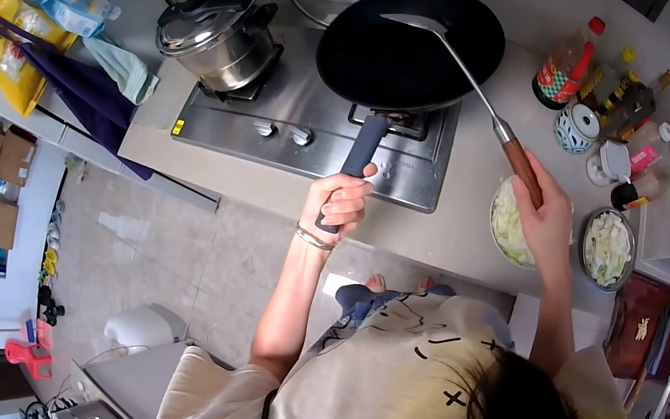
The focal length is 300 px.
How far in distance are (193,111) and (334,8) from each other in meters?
0.499

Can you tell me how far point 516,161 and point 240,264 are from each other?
1455 millimetres

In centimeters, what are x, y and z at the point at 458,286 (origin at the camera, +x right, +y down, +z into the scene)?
(58.6, 36.3, 130.0)

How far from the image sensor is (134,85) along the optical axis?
747mm

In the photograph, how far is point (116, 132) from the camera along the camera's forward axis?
753 millimetres

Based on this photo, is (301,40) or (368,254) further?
(368,254)

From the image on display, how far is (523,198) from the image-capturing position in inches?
11.21

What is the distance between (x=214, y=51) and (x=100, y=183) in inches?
85.51

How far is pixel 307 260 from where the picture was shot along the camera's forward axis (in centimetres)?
38.1

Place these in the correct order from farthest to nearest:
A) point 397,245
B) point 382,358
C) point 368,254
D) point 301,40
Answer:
point 368,254 > point 301,40 > point 397,245 > point 382,358

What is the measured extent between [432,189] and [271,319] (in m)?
0.392

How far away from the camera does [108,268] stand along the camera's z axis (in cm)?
164.7

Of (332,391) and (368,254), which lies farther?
(368,254)

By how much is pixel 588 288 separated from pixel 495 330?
319mm

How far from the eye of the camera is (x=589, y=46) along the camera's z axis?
36.4 cm

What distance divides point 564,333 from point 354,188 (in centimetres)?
31.7

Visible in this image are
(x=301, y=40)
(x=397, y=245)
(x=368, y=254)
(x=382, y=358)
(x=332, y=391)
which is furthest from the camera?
(x=368, y=254)

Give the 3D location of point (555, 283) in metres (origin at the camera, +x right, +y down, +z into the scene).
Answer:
(0.246, 0.082, 0.261)

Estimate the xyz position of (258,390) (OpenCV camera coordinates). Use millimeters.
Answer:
(-81, 186, 261)

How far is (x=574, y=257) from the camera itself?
1.662 feet

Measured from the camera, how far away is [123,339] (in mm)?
1100

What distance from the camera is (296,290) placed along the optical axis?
1.255 ft
